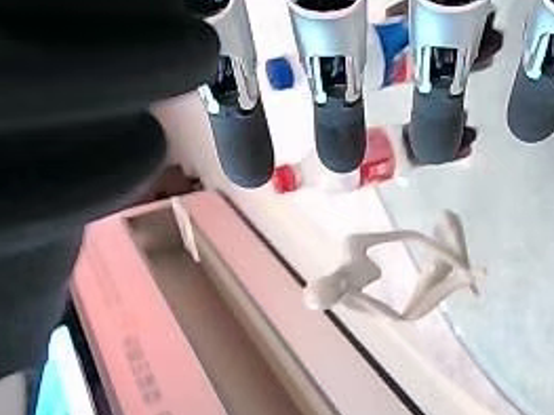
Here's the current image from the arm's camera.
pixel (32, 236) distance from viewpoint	0.062 meters
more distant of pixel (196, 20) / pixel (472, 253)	pixel (472, 253)
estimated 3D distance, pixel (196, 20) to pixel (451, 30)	0.110 meters
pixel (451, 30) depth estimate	0.167 meters
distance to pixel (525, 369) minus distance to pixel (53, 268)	0.676 meters
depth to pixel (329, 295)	0.751 meters
